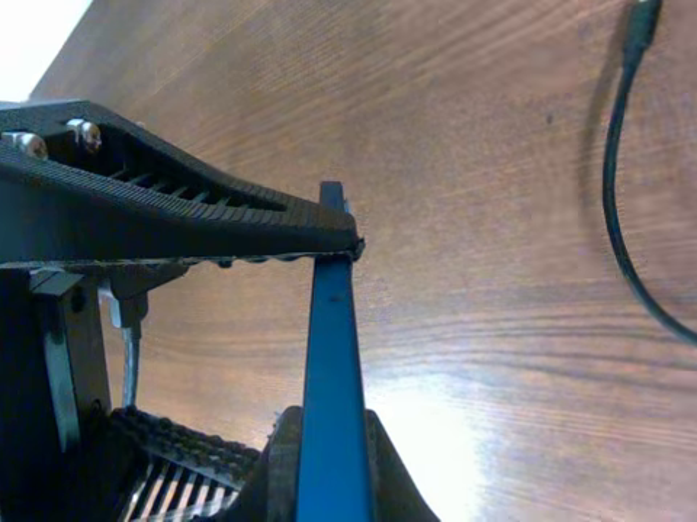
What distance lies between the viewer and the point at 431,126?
26.2cm

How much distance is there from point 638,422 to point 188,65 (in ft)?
1.400

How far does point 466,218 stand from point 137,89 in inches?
16.02

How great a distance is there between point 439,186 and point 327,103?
0.336ft

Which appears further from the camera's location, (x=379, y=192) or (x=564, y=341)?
(x=379, y=192)

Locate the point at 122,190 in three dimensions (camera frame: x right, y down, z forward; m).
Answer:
(-0.037, -0.012, 0.077)

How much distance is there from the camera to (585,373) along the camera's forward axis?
22.5cm

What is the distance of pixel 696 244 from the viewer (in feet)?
0.619

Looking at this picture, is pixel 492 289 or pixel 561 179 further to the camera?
pixel 492 289

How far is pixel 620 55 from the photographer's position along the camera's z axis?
0.197 m

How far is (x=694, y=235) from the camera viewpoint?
189mm

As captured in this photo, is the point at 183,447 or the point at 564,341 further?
the point at 564,341

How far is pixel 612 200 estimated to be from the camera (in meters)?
0.201

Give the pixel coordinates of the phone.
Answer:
[334, 379]

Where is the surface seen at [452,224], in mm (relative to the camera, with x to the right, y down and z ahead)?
(57, -21, 262)

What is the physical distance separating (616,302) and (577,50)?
113 mm

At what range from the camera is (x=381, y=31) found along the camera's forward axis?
27.6cm

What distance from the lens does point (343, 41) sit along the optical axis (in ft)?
0.970
